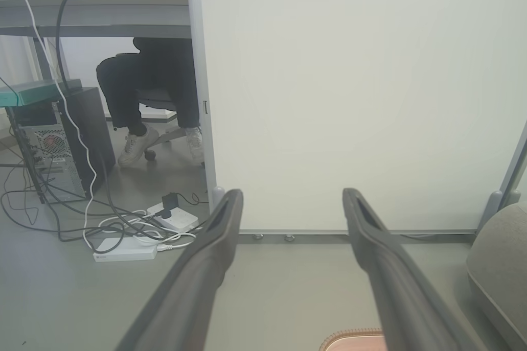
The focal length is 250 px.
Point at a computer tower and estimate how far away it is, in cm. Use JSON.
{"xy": [52, 149], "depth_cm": 100.9}
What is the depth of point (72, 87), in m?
1.134
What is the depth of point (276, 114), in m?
0.699
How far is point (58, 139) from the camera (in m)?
0.997
